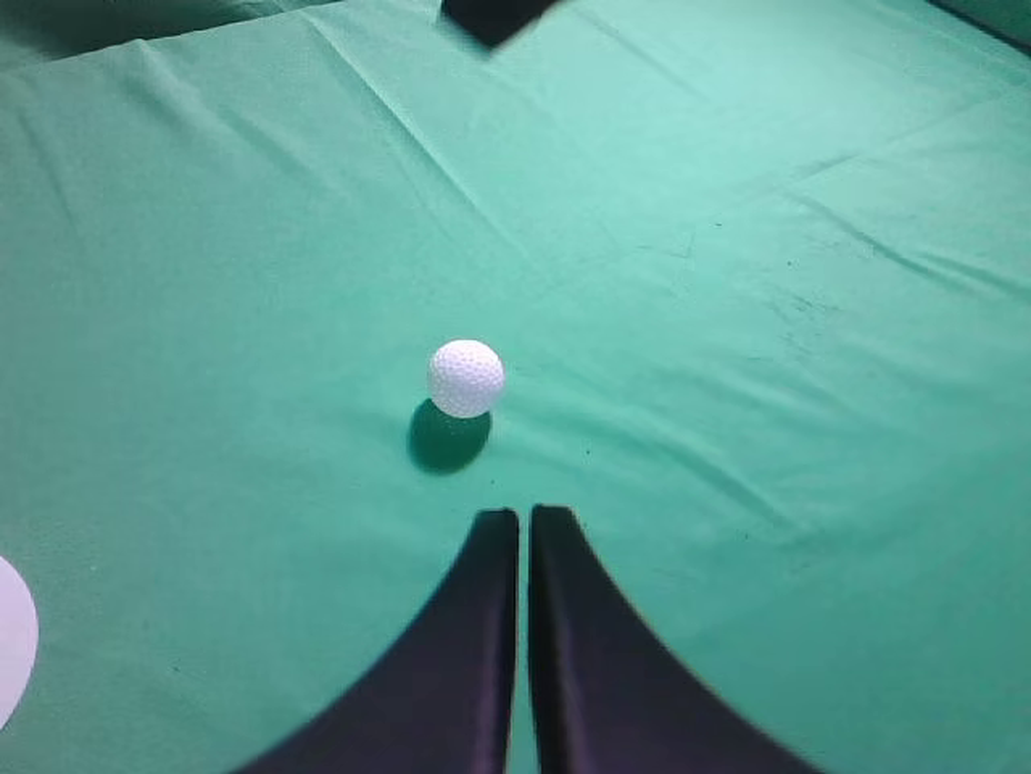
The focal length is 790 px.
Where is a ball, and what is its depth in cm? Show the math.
Pixel: (467, 371)
Edges: (467, 341), (467, 418)
Span in pixels = 418 - 341 = 77 px
Physical span: about 3.9 cm
Distance = focal length * physical span / span in pixels = 790 * 3.9 / 77 = 40.0 cm
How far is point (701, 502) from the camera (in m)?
0.39
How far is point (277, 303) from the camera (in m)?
0.45
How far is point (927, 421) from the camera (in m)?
0.44
